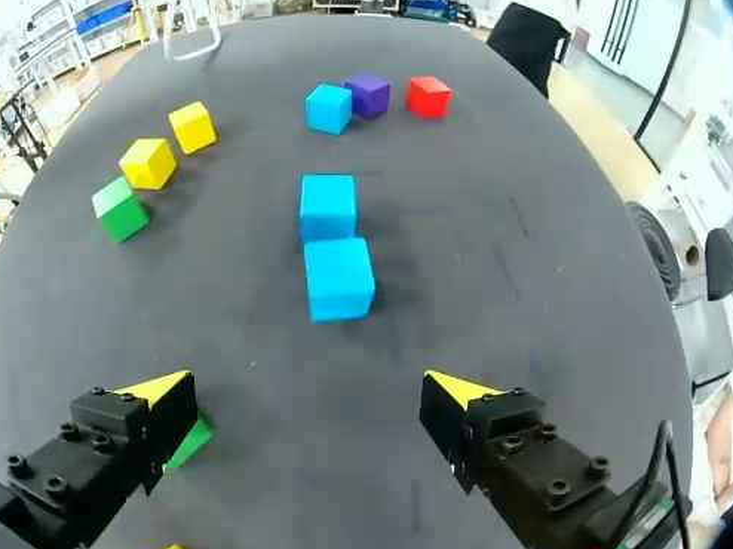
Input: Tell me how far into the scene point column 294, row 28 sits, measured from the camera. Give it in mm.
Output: 394 millimeters, roughly.
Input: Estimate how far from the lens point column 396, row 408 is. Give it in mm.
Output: About 144 millimeters.
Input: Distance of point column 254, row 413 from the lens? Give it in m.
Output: Close to 0.134 meters.
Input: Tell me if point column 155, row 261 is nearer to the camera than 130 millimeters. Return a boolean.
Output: false
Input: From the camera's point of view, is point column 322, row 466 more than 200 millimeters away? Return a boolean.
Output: false
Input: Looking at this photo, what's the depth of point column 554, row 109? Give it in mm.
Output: It's roughly 336 millimeters from the lens.
